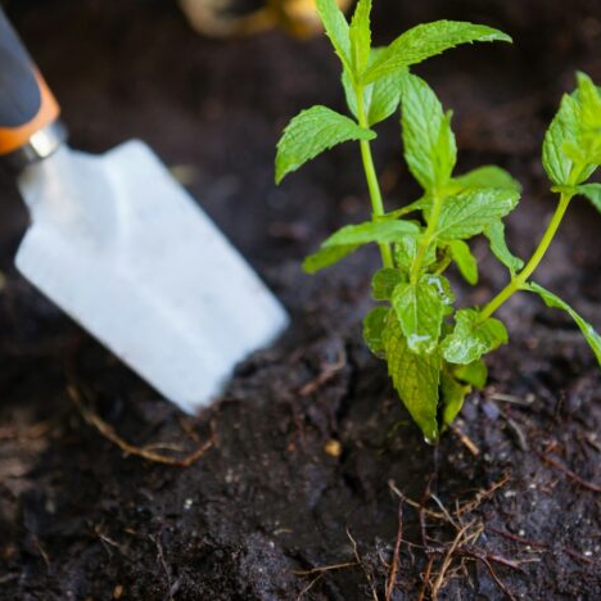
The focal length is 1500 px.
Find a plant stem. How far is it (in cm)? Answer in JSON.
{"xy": [371, 175], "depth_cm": 56.5}
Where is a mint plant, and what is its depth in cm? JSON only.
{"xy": [460, 200], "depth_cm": 54.4}
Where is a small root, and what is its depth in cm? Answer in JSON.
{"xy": [131, 447], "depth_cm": 63.9}
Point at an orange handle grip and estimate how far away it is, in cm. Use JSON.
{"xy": [16, 91], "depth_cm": 63.8}
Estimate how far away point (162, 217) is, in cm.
68.7
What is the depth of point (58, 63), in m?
0.863
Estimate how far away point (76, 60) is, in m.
0.866
